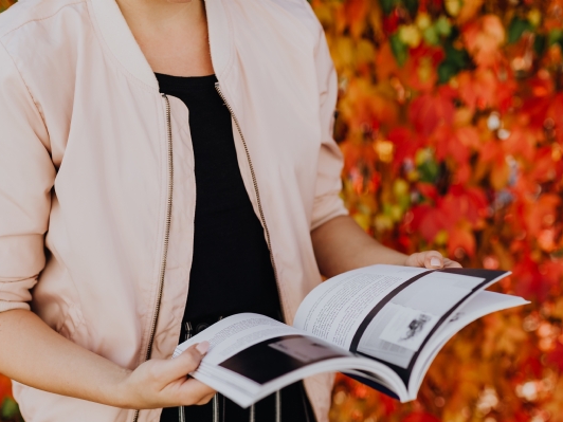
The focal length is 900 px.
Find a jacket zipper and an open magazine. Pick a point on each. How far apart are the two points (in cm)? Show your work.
Jacket zipper: pixel (160, 288), depth ≈ 111.8 cm
Open magazine: pixel (351, 331), depth ≈ 106.2 cm
Gap across the image ≈ 24.2 cm
Depth gap = 111.8 - 106.2 = 5.6 cm
Total distance = √(gap across the image² + depth gap²) = √(24.2² + 5.6²) = 24.8 cm
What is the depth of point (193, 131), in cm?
114.1
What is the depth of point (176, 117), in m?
1.107
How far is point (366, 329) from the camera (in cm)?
105.3
